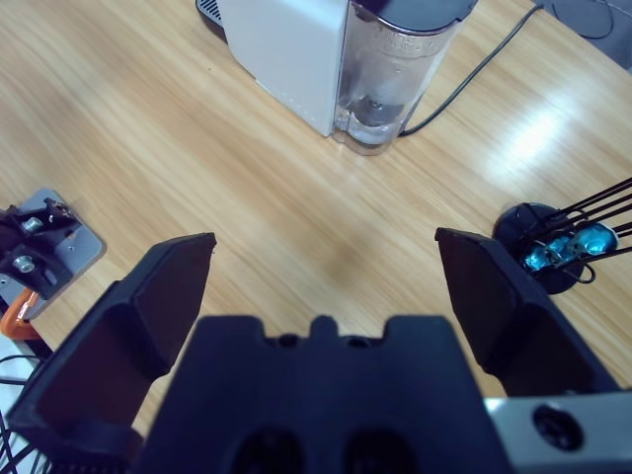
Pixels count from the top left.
Question: How far from the camera would you say the point at x=122, y=334 is?
[A] 13.9 cm
[B] 7.8 cm
[C] 4.4 cm
[D] 24.5 cm
Answer: B

Question: Does the camera see the point at x=534, y=176 at a greater distance than the point at x=132, y=265?
[A] Yes
[B] No
Answer: A

Question: Work out how far the point at x=139, y=127 is from the camera's viewpoint.
[A] 36.1 cm
[B] 18.1 cm
Answer: A

Question: From the viewpoint of this shot, is the point at x=66, y=152 under 18 cm away?
[A] Yes
[B] No
Answer: B

